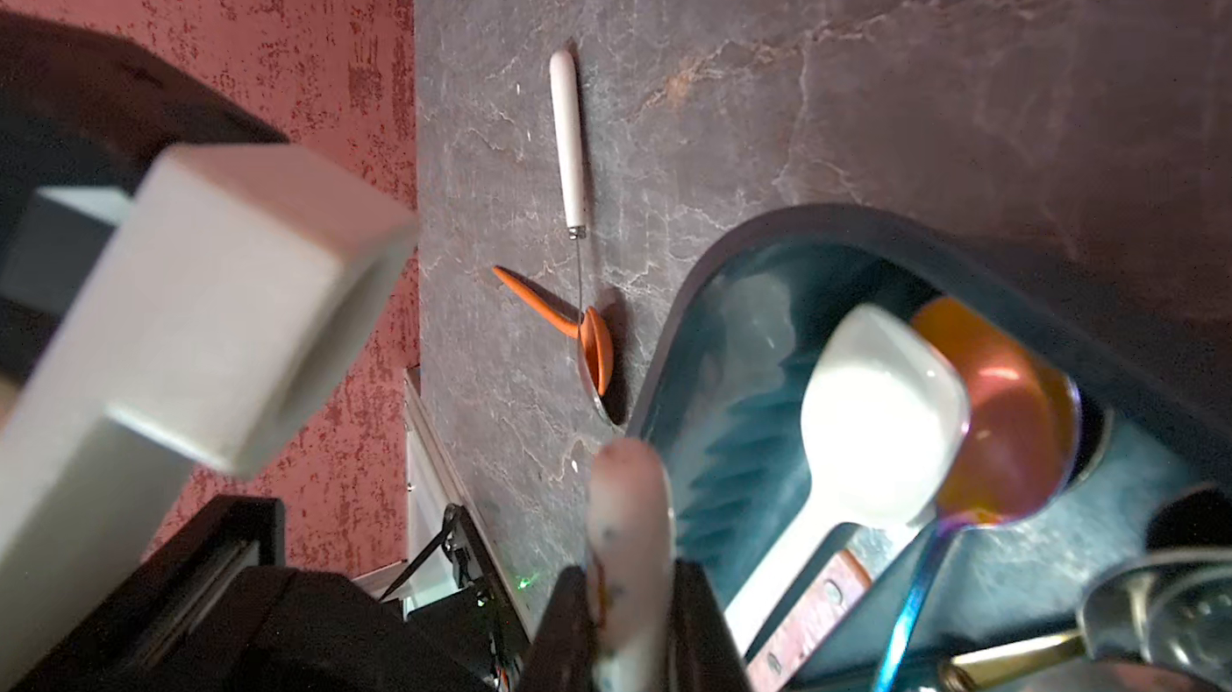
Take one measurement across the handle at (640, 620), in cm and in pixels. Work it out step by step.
Physical size ≈ 1.0 cm
Endpoints: (594, 620), (667, 621)
Apparent size = √((667 - 594)² + (621 - 620)²) = 73 px
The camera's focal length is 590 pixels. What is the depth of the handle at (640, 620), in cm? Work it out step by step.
Distance from the camera = focal length × physical size / apparent size = 590 × 1.0 / 73 = 8.1 cm
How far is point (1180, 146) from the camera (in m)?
0.111
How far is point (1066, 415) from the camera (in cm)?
11.4
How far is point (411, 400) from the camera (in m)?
0.699
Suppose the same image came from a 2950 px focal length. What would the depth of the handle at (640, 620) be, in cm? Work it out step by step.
Distance from the camera = focal length × physical size / apparent size = 2950 × 1.0 / 73 = 40.4 cm
